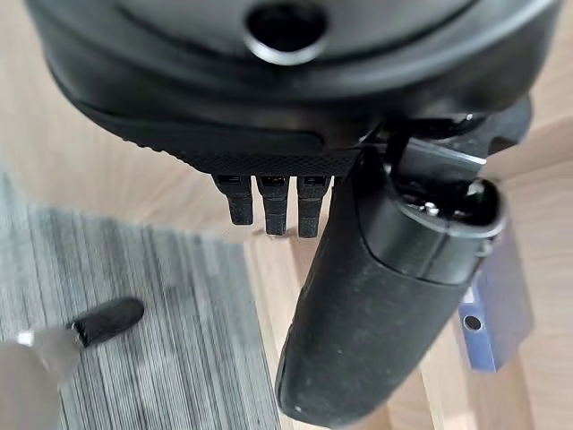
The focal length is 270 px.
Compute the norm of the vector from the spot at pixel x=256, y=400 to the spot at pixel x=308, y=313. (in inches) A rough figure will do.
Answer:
30 in
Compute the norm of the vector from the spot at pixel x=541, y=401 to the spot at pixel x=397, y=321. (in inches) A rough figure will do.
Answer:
30 in
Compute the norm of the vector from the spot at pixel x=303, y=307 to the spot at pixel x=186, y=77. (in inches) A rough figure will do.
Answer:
3 in
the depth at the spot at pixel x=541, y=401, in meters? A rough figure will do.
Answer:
0.56 m
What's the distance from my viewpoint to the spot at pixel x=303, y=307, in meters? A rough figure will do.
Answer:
0.09 m
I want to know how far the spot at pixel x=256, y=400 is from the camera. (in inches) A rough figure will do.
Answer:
28 in
